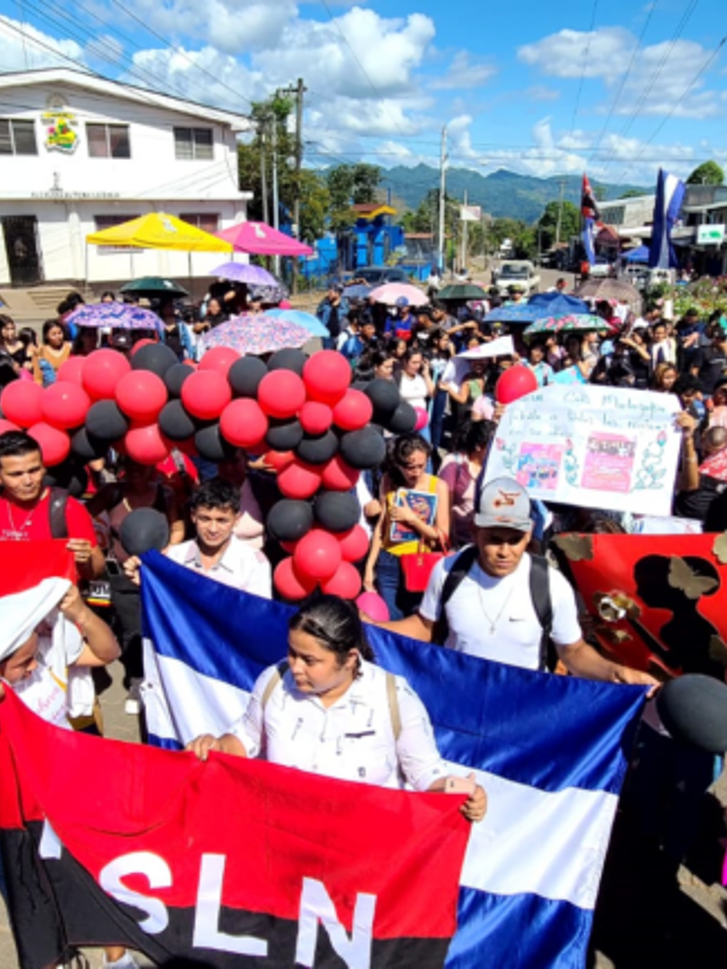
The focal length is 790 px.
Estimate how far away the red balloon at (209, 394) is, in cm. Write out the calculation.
Edge pixels: (205, 369), (205, 421)
Actual span ≈ 25.9 cm
Apparent span = 421 − 369 = 52 px
Depth = focal length × actual span ÷ apparent span = 790 × 25.9 ÷ 52 = 393.5 cm
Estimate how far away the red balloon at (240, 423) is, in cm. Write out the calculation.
Edge pixels: (244, 397), (244, 449)
Actual span ≈ 25.1 cm
Apparent span = 449 − 397 = 52 px
Depth = focal length × actual span ÷ apparent span = 790 × 25.1 ÷ 52 = 381.3 cm
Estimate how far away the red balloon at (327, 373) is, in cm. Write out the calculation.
Edge pixels: (328, 349), (328, 405)
Actual span ≈ 27.2 cm
Apparent span = 405 − 349 = 56 px
Depth = focal length × actual span ÷ apparent span = 790 × 27.2 ÷ 56 = 383.7 cm
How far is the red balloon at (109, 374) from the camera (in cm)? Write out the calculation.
Edge pixels: (106, 348), (106, 399)
Actual span ≈ 27.1 cm
Apparent span = 399 − 348 = 51 px
Depth = focal length × actual span ÷ apparent span = 790 × 27.1 ÷ 51 = 419.8 cm
